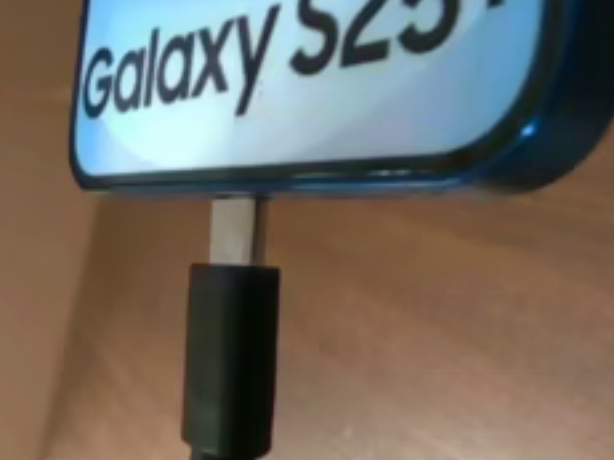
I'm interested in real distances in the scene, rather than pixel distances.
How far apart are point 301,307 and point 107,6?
427 millimetres

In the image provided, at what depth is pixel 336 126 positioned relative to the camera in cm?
7.4

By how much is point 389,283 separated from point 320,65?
39.5 cm

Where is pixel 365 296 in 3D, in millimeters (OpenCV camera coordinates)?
(31, 37, 482)

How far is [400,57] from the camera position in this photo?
0.07m

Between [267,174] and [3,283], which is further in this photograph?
[3,283]

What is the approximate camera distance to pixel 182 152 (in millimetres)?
93

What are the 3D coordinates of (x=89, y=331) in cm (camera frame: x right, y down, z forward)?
(-21.4, 9.9, 82.5)

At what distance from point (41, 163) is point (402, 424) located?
0.52 meters

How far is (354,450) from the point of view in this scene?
465mm

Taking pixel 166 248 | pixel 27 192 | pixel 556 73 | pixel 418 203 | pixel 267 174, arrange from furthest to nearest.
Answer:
pixel 27 192 → pixel 166 248 → pixel 418 203 → pixel 267 174 → pixel 556 73

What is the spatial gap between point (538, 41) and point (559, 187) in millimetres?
337

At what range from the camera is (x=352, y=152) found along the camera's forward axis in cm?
7.3

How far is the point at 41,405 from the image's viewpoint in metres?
0.88

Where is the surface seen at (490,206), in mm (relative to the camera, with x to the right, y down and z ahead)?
(85, -11, 416)

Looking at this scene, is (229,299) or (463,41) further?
(229,299)

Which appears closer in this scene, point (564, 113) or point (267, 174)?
point (564, 113)

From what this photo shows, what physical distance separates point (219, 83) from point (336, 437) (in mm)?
414

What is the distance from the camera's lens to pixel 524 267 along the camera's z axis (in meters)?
0.39

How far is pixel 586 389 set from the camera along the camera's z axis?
0.35 meters

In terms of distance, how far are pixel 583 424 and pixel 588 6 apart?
0.32m

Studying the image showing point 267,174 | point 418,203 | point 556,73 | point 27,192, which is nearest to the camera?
point 556,73

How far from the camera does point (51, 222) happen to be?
0.84 metres
